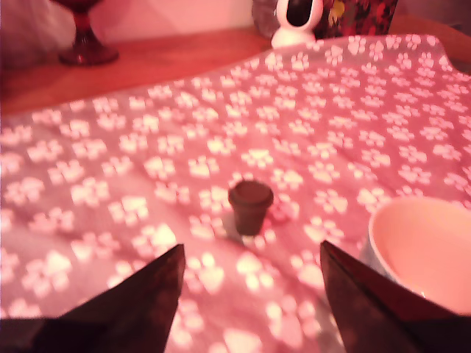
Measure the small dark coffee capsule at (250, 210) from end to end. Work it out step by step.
Actual span ≈ 4.5 cm
Endpoints: (250, 180), (250, 234)
Span in the image = 234 - 180 = 54 px
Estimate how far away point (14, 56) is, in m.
0.529
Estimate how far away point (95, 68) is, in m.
0.557
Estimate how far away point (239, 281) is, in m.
0.241
